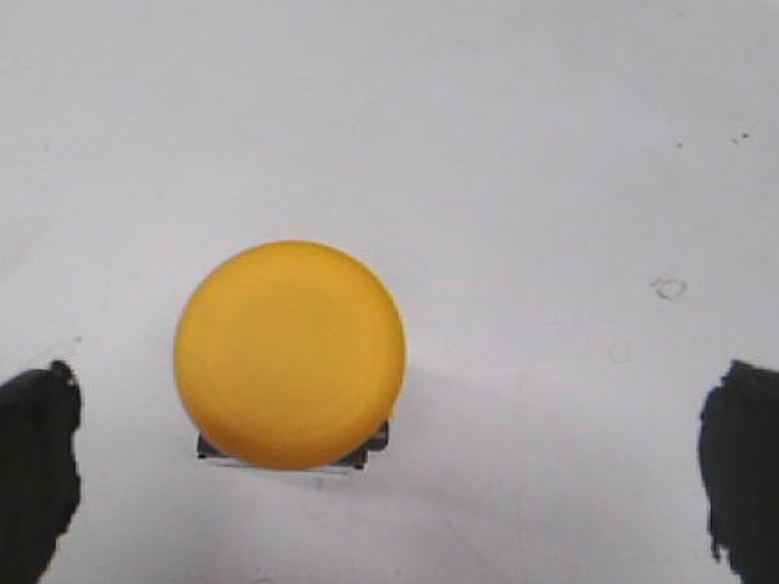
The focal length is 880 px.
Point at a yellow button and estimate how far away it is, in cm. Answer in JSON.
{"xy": [287, 345], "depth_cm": 14.5}
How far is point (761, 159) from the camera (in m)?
0.255
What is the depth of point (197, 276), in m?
0.226
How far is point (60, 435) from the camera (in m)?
0.097
